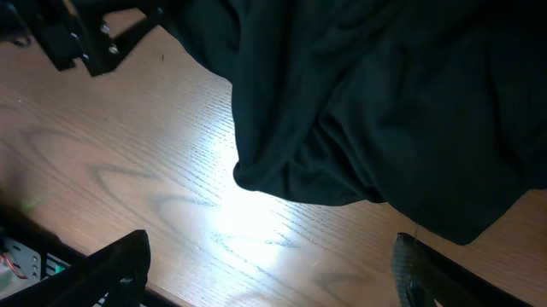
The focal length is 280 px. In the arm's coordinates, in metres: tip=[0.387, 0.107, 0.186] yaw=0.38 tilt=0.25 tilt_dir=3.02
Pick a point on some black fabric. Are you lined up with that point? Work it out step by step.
Black fabric: pixel (390, 107)
Going straight down, the gripper lands at: (313, 132)
Error right in the image ≈ 0.064 m
Error up in the image ≈ 0.027 m
Image right, in the arm's axes = (cos(yaw), sin(yaw)) = (cos(0.38), sin(0.38)) = (0.929, 0.371)
Image up, in the arm's axes = (-sin(yaw), cos(yaw)) = (-0.371, 0.929)
Move = error right · image right + error up · image up = 0.064 · (0.929, 0.371) + 0.027 · (-0.371, 0.929) = (0.049, 0.049) m
Target = tip + move = (0.387, 0.107) + (0.049, 0.049) = (0.436, 0.156) m
Distance to move = √(0.049² + 0.049²) = 0.069 m
Lined up (within 0.02 m)? 0.069 ≥ 0.02, so no
